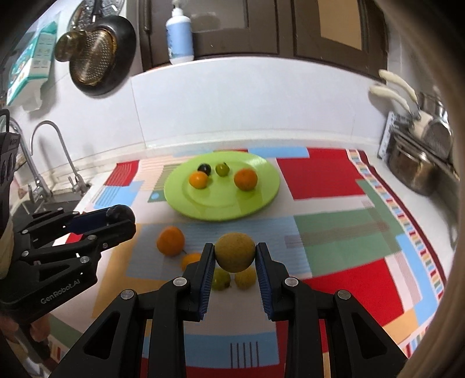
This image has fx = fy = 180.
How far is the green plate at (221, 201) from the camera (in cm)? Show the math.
Real size ≈ 21.3 cm
Edge pixels: (164, 188), (279, 183)
Apparent size = √((279 − 164)² + (188 − 183)²) = 115 px
Distance from the camera = focal length × real size / apparent size = 180 × 21.3 / 115 = 33.3 cm
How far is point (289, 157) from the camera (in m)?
0.416
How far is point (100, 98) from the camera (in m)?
0.315
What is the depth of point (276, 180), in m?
0.320
